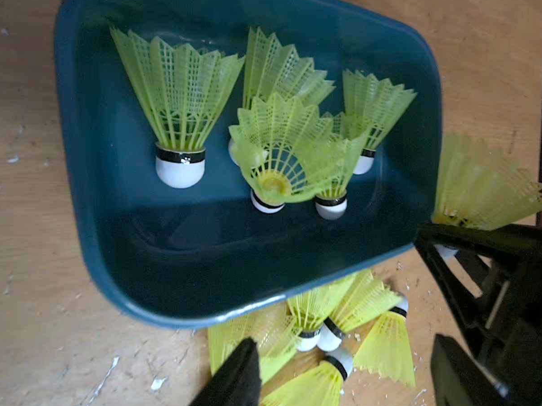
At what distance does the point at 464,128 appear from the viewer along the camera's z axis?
0.36 metres

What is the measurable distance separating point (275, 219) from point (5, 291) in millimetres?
150

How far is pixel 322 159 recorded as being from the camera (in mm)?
198

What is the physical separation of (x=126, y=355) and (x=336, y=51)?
0.24m

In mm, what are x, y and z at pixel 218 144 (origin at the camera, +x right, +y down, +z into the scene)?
(-34, -39, 221)

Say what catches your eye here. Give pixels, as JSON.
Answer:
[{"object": "shuttlecock", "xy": [483, 187]}, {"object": "storage box", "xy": [188, 309]}]

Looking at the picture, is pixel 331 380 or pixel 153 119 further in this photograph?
pixel 331 380

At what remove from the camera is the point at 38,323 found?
19.8 cm

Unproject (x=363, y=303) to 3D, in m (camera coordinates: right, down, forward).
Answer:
(0.081, 0.081, 0.258)

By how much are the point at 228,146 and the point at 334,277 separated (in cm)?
11.3

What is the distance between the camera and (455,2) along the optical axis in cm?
32.5

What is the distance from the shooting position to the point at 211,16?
179 mm

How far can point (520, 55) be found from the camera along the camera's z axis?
1.377 feet

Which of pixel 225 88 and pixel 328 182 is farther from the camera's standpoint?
pixel 328 182

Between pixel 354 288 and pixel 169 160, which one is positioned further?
pixel 354 288

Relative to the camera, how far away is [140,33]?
0.19 meters

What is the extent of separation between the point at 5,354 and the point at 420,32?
1.330 feet

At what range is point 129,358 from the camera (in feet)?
0.72
